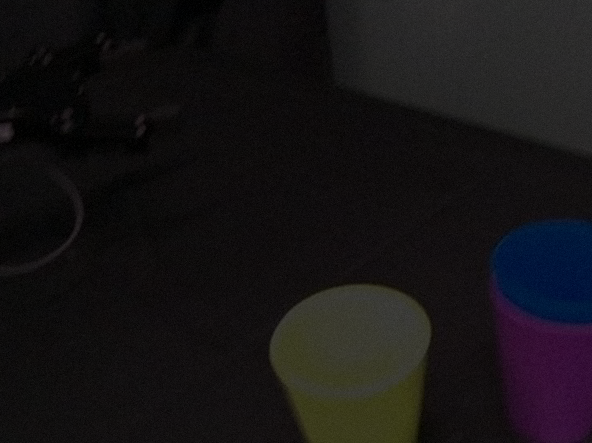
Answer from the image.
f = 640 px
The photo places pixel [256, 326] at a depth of 0.398 m.
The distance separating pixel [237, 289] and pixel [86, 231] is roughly 0.162 m.
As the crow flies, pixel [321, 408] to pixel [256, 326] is 0.163 m.
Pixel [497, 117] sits 0.913 m from the camera.
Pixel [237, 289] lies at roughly 0.435 m from the camera.
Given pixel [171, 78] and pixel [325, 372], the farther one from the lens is pixel [171, 78].
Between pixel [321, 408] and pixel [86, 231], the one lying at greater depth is pixel [86, 231].
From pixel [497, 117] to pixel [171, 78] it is 0.450 m.
